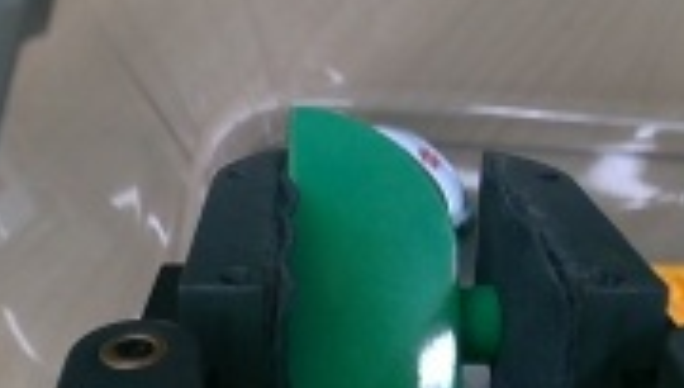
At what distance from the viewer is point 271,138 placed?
0.273 meters

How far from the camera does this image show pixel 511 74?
278 mm

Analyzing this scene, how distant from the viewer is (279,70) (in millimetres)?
279

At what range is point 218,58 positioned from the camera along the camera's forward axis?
256mm

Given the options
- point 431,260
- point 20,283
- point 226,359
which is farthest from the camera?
point 20,283

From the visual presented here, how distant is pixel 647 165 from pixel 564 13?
0.061 meters

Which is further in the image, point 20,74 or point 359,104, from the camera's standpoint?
point 359,104

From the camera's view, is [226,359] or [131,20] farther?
[131,20]

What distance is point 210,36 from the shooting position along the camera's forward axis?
0.245 m

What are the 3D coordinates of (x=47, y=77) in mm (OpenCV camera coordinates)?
(-65, -25, 178)

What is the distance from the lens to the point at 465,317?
0.098 meters

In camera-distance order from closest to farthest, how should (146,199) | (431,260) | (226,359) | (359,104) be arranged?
1. (226,359)
2. (431,260)
3. (146,199)
4. (359,104)

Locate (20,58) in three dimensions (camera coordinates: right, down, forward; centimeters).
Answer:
(-6.7, -2.8, 16.8)

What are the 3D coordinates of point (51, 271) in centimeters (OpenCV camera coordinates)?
(-6.4, 1.7, 17.9)

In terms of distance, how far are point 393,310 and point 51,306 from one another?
0.109 meters

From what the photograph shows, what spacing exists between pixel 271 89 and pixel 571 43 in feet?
0.337

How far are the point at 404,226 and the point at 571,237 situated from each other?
0.023 m

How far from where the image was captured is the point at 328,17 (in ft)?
0.885

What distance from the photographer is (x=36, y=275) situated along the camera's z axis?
0.173m

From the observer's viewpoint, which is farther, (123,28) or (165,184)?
(165,184)

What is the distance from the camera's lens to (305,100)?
0.912 feet

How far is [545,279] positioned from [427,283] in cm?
1.6

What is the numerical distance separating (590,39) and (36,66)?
0.607ft
